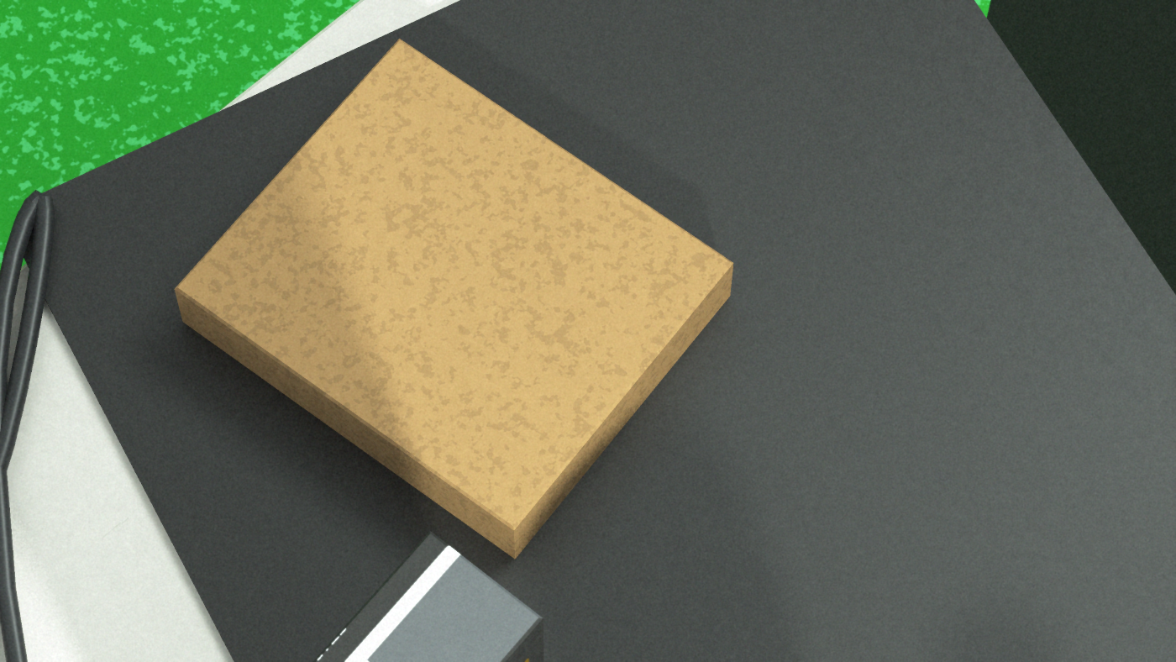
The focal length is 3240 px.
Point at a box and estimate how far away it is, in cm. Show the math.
Location: (455, 295)
Edges: (283, 167), (631, 416)
Size in pixels = √((631 - 283)² + (416 - 167)²) = 428 px
True size ≈ 13.7 cm
Distance from the camera = focal length · true size / size in pixels = 3240 · 13.7 / 428 = 103.7 cm
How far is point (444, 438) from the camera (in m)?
0.999
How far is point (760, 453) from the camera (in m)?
1.025
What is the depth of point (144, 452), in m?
1.024
